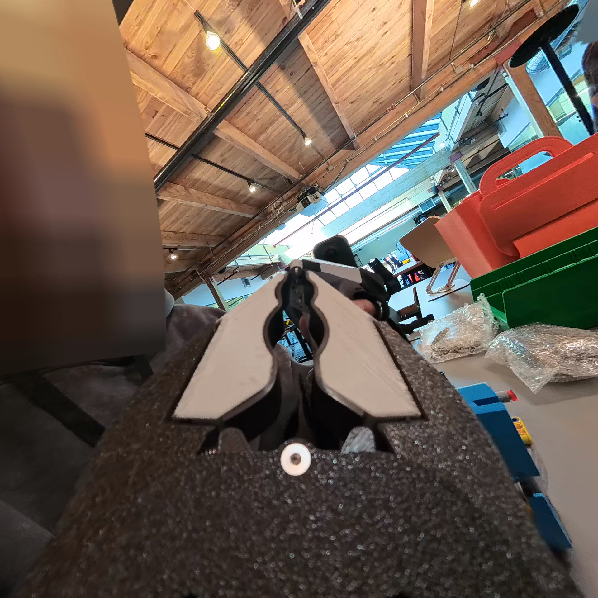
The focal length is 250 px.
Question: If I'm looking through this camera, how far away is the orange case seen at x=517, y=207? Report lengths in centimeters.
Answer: 54.7 centimeters

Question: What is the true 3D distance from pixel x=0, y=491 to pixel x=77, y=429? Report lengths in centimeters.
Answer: 5.5 centimeters

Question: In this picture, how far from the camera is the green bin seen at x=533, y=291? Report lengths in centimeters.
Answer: 38.9 centimeters

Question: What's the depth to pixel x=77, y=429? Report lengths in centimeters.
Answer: 23.4 centimeters

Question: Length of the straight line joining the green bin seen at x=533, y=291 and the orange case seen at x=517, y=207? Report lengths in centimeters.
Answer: 27.1 centimeters

